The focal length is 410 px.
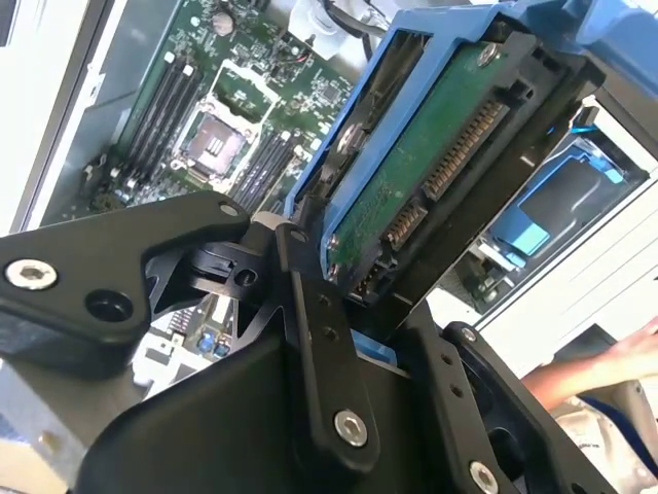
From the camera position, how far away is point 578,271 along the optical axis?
59.0 centimetres

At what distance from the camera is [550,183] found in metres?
0.421

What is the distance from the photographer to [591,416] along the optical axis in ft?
3.151

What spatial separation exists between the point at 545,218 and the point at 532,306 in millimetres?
272

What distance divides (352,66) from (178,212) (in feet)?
1.276

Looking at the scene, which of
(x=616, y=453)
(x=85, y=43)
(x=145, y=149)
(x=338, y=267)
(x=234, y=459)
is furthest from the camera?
(x=616, y=453)

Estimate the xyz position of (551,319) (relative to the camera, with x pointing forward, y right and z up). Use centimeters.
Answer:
(63.7, 35.4, -11.8)

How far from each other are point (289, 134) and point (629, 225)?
1.558 ft

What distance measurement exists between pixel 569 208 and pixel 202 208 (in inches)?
15.31

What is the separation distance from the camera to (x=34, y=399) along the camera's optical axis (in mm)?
60

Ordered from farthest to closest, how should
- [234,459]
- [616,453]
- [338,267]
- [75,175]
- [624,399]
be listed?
1. [624,399]
2. [616,453]
3. [75,175]
4. [338,267]
5. [234,459]

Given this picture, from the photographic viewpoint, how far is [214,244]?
0.338ft

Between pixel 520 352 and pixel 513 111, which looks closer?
pixel 513 111

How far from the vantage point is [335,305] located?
0.093 metres

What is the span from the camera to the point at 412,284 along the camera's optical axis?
0.106 m

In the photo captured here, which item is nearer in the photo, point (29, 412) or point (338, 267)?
point (29, 412)

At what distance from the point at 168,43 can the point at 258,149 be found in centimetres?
14.1

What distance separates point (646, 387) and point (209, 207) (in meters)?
1.369

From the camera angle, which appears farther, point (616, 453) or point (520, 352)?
point (616, 453)

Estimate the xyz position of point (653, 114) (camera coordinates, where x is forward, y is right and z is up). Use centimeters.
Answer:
(30.1, 24.4, 9.7)

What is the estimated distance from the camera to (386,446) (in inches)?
2.97

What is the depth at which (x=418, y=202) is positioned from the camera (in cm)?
10.0

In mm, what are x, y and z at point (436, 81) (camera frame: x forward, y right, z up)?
(109, 29, 44)
